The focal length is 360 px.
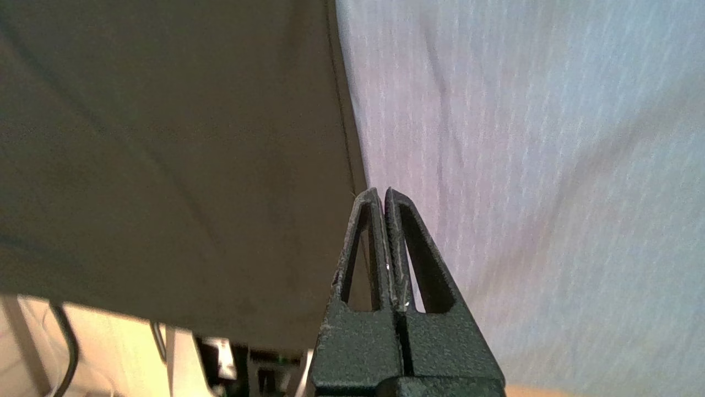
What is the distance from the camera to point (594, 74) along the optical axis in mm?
139

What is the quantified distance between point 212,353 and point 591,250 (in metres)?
0.796

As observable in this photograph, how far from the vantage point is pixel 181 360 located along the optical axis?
76.3 centimetres

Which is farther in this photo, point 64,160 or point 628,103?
point 64,160

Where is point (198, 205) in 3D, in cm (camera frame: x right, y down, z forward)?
(-9.5, 0.3, 21.6)

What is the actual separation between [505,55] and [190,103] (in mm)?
156

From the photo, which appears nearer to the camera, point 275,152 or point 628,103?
point 628,103

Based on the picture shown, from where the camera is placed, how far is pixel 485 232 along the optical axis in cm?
18.1

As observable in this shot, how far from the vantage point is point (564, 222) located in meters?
0.168

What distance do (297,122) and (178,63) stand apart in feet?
0.220

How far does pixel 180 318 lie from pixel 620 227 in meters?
0.285

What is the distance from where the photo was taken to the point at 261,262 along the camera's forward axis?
22.3 cm

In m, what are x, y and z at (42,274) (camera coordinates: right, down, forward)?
(-0.241, 0.057, 0.271)

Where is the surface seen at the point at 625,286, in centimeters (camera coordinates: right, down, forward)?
(13.5, 4.3, 17.4)

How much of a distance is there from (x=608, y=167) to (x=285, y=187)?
15.6cm

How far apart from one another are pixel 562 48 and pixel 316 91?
107 millimetres

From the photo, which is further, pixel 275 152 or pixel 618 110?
pixel 275 152

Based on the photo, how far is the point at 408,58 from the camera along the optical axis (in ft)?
0.524

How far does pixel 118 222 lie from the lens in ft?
0.745

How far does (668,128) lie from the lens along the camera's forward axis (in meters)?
0.137

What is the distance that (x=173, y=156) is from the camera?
204mm
